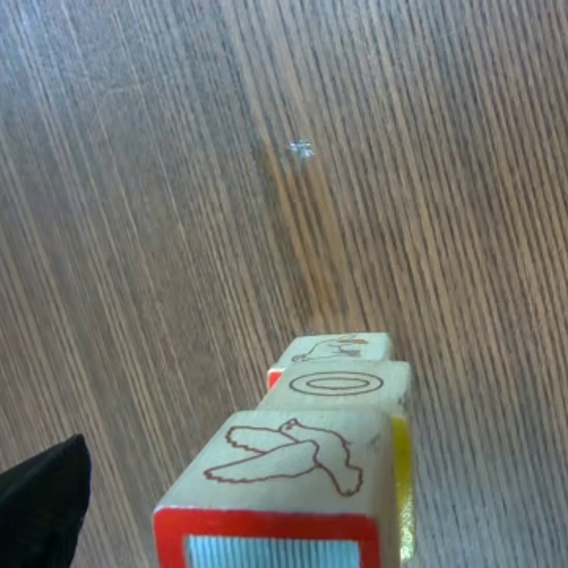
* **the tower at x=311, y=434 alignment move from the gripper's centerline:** Left 4 mm; up 16 mm
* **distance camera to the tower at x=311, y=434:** 81 mm
